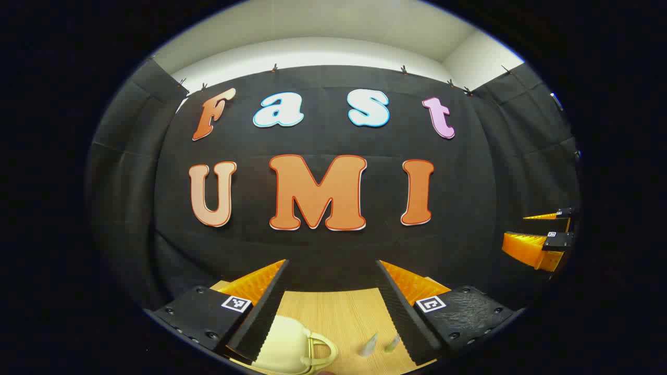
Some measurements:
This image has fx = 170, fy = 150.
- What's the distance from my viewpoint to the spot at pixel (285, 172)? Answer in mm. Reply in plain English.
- Approximately 643mm.
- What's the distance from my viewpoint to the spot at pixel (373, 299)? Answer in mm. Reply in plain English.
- Approximately 603mm.
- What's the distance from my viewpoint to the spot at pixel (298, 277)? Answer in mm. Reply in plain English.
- Approximately 655mm.
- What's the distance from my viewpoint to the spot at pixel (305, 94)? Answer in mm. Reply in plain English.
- Approximately 651mm.
